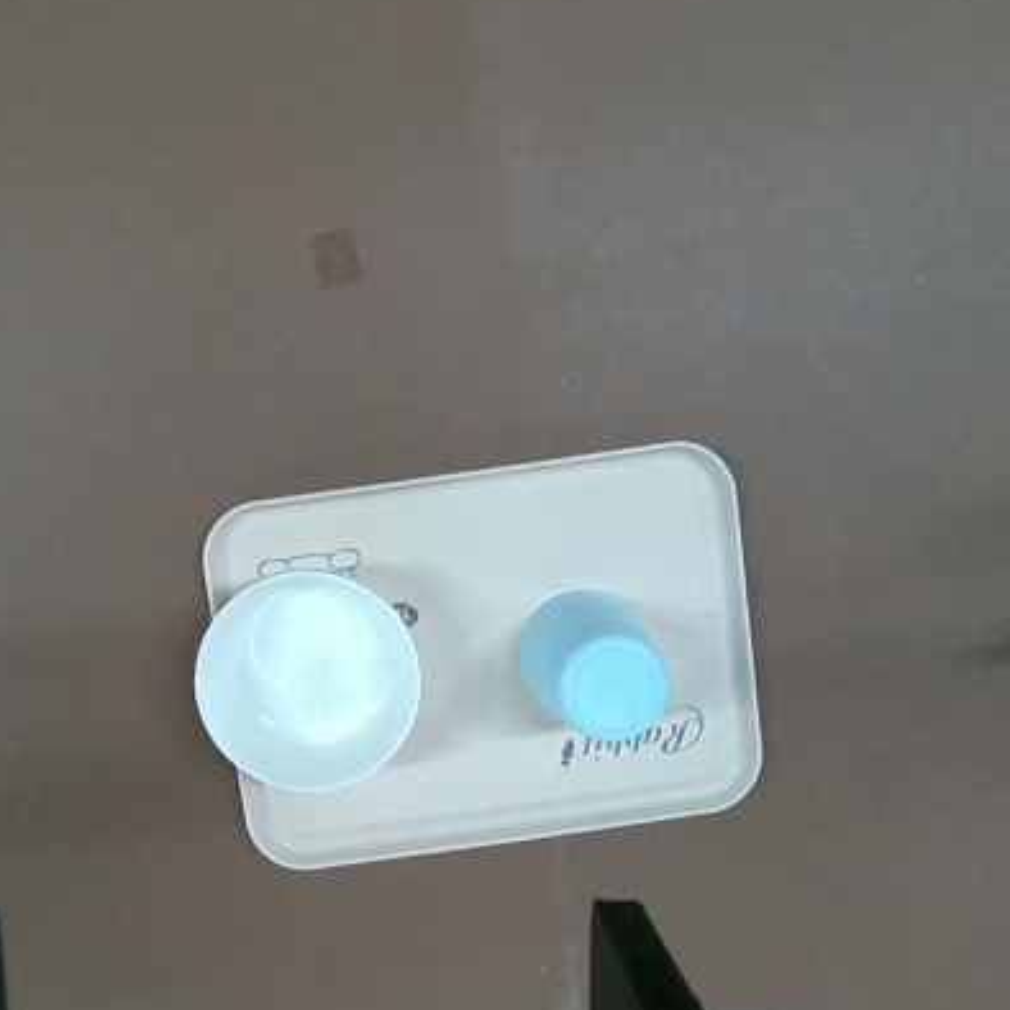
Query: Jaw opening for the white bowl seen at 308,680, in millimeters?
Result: It measures about 119 millimeters.
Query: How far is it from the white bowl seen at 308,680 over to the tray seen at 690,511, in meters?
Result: I get 0.240 meters.
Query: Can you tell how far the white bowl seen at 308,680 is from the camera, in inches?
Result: Looks like 22.3 inches.
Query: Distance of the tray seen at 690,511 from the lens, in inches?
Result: The camera is 22.5 inches from the tray seen at 690,511.
